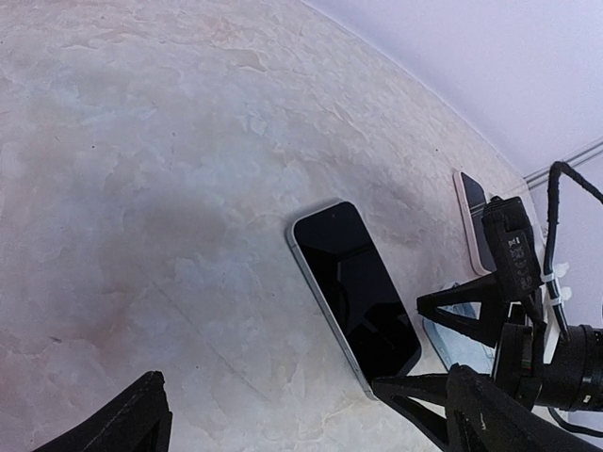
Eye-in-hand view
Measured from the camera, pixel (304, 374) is 196 mm away.
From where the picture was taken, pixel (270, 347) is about 191 mm away.
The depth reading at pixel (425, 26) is 430 mm.
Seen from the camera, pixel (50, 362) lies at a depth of 118 mm.
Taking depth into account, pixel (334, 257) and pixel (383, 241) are 72 mm apart.
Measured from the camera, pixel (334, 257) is 235 mm away.
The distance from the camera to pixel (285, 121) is 272 mm.
